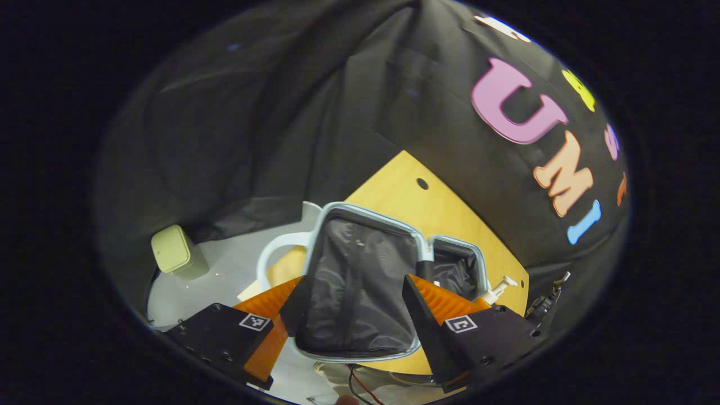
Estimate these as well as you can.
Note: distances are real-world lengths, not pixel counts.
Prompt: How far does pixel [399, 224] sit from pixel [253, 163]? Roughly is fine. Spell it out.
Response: Sixty-four centimetres.

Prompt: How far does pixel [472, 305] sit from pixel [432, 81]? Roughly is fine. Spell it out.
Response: Sixty-eight centimetres.

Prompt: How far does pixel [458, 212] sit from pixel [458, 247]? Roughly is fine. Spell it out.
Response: Twenty-eight centimetres.

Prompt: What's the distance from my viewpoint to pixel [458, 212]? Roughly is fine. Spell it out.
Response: Sixty-five centimetres.

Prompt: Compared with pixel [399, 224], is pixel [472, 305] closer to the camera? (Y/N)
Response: Y.

